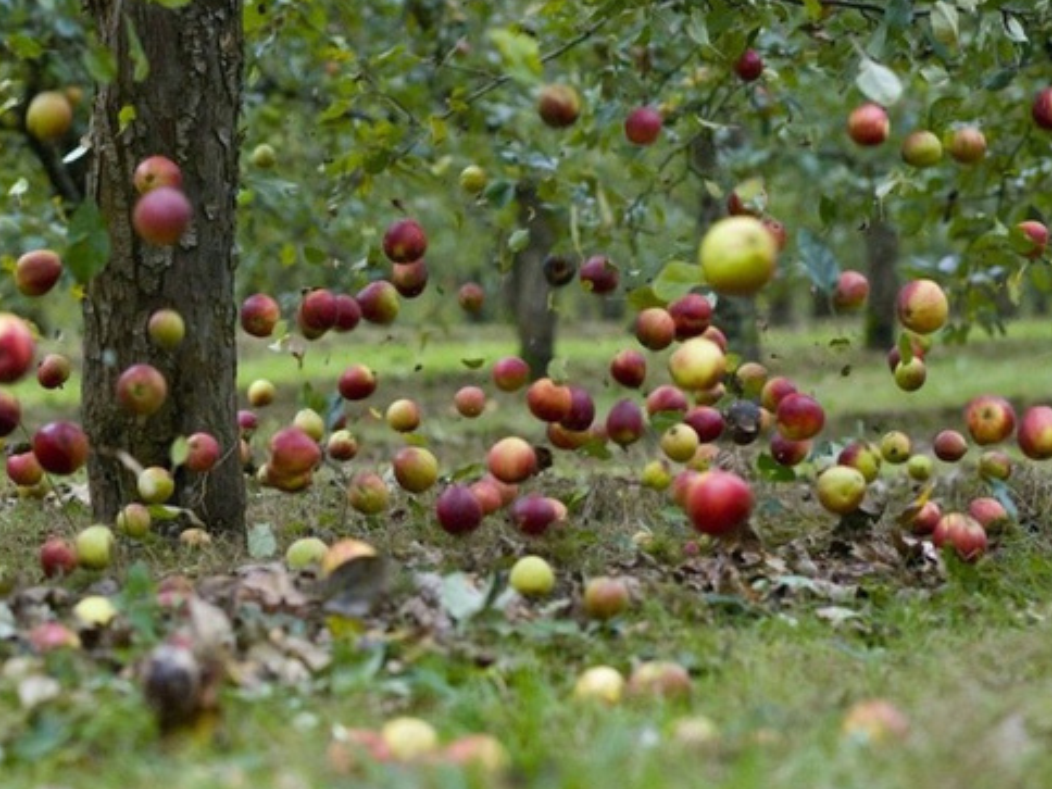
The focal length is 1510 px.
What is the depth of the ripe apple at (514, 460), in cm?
443.0
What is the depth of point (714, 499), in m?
3.705
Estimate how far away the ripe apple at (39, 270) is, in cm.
375.0
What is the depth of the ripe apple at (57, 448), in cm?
376.0
